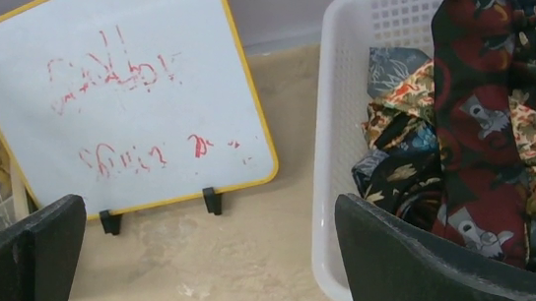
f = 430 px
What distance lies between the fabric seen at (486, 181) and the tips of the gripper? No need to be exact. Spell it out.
thirty-one centimetres
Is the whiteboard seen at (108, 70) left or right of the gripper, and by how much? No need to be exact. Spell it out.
left by twelve centimetres
